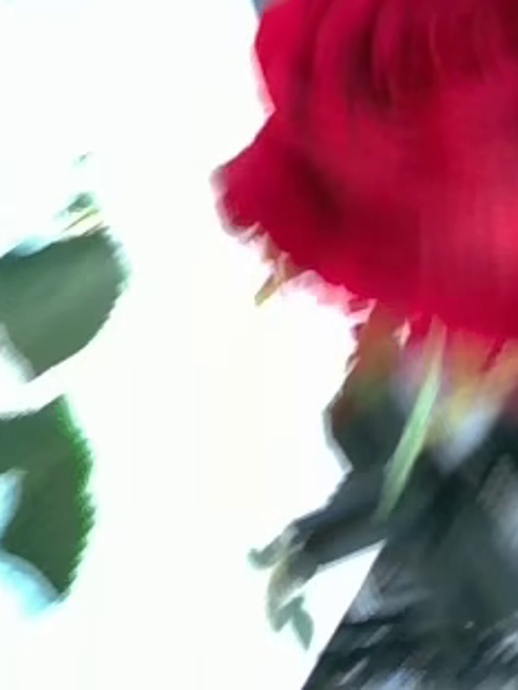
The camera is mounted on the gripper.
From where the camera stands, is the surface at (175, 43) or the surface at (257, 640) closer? the surface at (257, 640)
